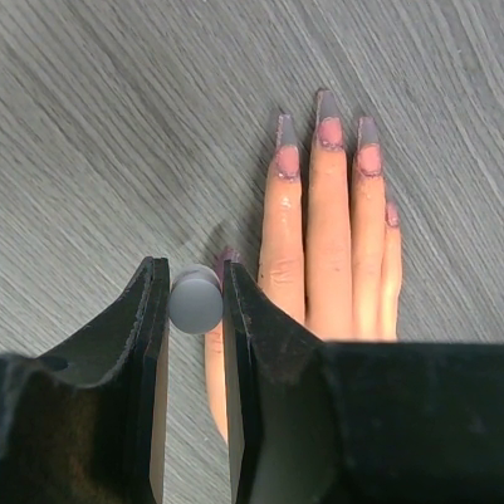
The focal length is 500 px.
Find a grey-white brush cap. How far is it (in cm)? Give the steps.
Position in the image: (195, 301)
Endpoints: (195, 265), (195, 333)
Apparent size = 333 - 265 = 68 px
True size: about 2.0 cm
Depth = focal length * true size / apparent size = 500 * 2.0 / 68 = 14.7 cm
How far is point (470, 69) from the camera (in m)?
0.200
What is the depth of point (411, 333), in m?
0.240
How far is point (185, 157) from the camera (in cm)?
19.0
